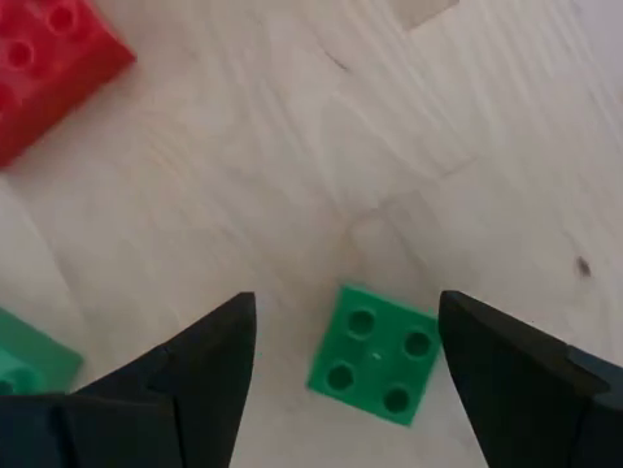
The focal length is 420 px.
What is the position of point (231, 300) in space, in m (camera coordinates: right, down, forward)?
(-0.019, 0.016, 0.099)

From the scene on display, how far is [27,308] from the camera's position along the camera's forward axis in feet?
0.471

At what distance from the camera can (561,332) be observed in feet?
0.422

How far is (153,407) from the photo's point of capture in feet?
0.170

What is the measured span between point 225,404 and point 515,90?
121mm

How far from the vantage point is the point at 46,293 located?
0.143m

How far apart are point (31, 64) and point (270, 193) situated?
0.078 metres

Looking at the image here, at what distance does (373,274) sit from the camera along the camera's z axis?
0.133m

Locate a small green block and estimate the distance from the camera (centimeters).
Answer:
[378, 354], 11.5 centimeters

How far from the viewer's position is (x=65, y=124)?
14.2 centimetres

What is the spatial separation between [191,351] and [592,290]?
0.120 meters

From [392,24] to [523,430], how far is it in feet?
0.386

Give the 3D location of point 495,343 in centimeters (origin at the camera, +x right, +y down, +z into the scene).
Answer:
(3.4, 2.1, 7.9)

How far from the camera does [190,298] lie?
5.45 inches

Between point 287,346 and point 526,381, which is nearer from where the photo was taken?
point 526,381

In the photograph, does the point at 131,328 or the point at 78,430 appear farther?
the point at 131,328

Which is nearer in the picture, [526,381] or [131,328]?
[526,381]

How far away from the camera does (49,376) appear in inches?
5.05
